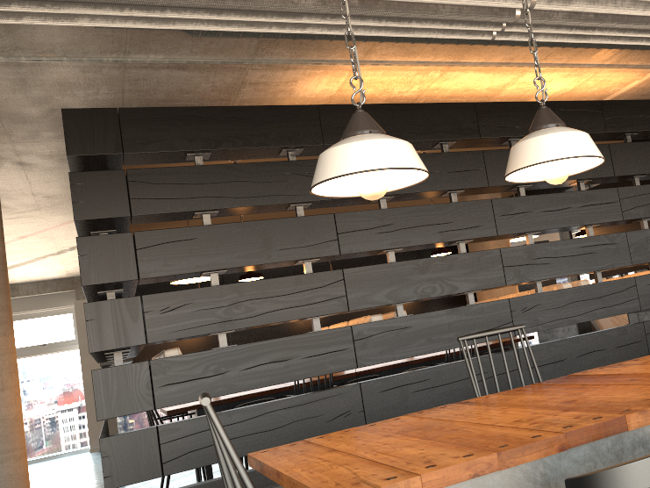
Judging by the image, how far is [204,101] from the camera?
606 centimetres

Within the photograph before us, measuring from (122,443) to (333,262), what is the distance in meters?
6.66

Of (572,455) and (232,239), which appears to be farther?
(232,239)

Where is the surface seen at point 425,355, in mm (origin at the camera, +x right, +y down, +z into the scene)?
(702, 789, 5199)

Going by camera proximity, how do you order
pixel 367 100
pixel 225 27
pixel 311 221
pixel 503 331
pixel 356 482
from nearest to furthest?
pixel 356 482 < pixel 503 331 < pixel 225 27 < pixel 311 221 < pixel 367 100

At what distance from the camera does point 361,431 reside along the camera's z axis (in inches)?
101

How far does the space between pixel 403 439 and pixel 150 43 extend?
352 centimetres

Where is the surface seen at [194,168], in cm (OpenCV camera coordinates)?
(-78, -48, 499)

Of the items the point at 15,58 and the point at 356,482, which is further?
the point at 15,58

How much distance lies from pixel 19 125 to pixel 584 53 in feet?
14.3

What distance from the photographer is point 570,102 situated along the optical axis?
19.0 feet

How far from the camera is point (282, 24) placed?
3.92 metres

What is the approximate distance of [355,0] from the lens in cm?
370

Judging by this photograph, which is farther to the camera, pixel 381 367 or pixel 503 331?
pixel 381 367

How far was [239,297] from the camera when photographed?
492cm

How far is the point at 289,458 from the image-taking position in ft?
7.54

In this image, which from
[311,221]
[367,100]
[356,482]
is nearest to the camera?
[356,482]

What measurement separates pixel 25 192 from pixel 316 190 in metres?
6.57

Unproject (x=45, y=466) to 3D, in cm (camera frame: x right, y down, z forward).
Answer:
(-427, 356, 1345)

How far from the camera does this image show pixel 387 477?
5.42ft

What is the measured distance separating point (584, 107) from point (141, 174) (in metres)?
3.40

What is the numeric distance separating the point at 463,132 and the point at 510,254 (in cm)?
100

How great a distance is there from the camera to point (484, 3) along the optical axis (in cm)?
371
